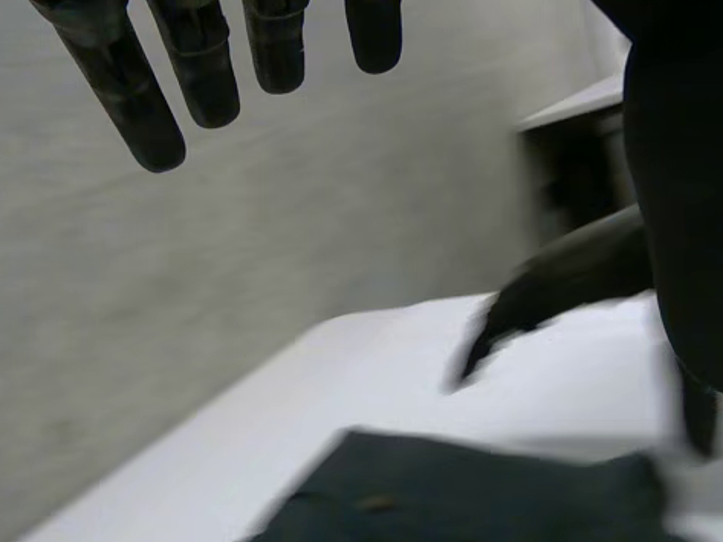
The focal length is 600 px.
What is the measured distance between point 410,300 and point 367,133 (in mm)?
330

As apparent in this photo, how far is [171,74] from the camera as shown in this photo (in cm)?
81.9

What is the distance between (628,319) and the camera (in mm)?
582

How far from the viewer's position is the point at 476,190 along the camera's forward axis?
4.785ft

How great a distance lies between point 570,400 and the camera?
47.8 centimetres

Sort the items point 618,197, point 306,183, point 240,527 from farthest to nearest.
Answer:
1. point 618,197
2. point 306,183
3. point 240,527

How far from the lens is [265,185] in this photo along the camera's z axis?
92.5cm

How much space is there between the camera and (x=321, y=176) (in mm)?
1027

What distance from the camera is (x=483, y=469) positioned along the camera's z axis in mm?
413

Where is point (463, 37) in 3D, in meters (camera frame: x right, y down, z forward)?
(0.255, -0.580, 1.505)

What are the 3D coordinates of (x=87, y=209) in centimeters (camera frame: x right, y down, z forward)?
(-31.3, -6.9, 70.7)

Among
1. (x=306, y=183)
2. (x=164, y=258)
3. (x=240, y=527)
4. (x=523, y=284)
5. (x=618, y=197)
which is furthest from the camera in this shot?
(x=618, y=197)

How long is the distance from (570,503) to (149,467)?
480 mm

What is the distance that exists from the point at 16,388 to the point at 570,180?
63.10 inches

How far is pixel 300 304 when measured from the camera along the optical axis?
94.9 cm

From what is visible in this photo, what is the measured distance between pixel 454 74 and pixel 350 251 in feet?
2.060

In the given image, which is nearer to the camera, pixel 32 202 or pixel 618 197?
pixel 32 202

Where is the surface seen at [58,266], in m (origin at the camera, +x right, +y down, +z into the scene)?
(-0.330, -0.004, 0.671)

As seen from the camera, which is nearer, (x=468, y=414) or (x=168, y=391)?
(x=468, y=414)

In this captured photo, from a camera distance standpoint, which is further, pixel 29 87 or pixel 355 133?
pixel 355 133

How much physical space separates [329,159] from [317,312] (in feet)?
0.886

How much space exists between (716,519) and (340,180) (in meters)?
0.842

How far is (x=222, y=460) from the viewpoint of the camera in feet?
1.984
